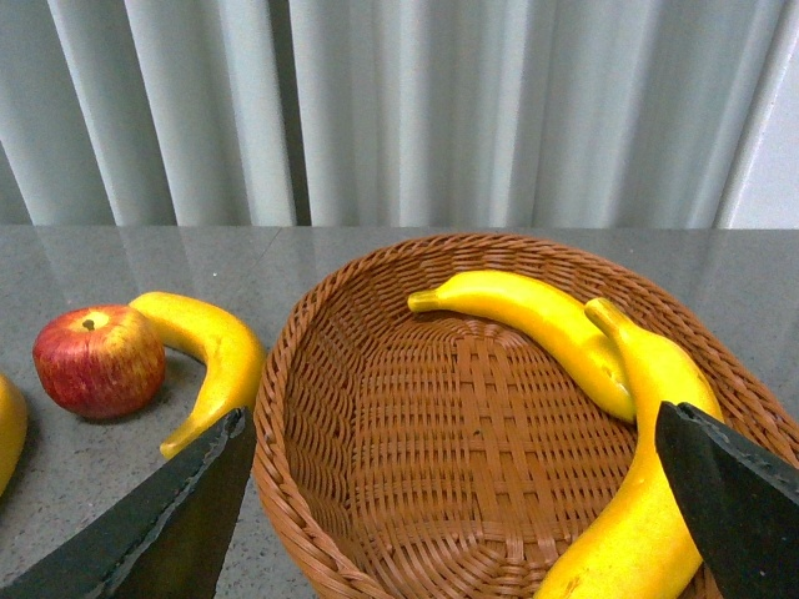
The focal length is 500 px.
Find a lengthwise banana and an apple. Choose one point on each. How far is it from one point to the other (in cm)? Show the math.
Lengthwise banana: pixel (637, 552), depth: about 18.1 cm
Apple: pixel (98, 355), depth: about 29.7 cm
Difference in the image plane: about 27.6 cm
Depth difference = 29.7 - 18.1 = 11.6 cm
Distance = sqrt(difference in the image plane^2 + depth difference^2) = sqrt(27.6^2 + 11.6^2) = 29.9 cm
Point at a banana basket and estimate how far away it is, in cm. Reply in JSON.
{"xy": [433, 461], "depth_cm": 28.0}
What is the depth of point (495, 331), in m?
0.39
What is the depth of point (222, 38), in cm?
55.4
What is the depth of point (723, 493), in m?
0.08
